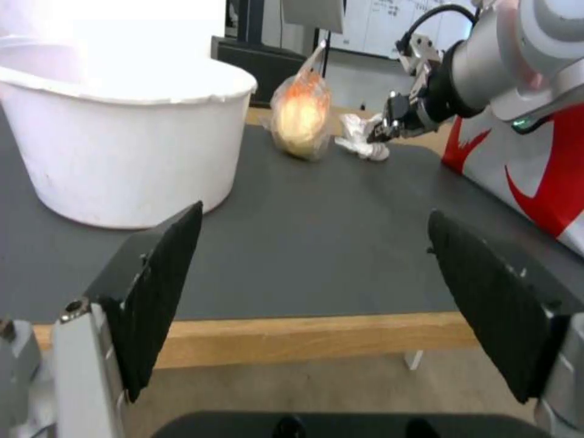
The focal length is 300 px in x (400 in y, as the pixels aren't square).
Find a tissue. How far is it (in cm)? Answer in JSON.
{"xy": [362, 136], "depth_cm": 50.6}
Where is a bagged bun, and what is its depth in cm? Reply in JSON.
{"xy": [301, 119], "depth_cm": 43.7}
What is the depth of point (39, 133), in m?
0.224
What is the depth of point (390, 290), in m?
0.259
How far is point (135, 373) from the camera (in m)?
0.083
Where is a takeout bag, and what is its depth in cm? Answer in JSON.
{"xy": [536, 176], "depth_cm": 37.9}
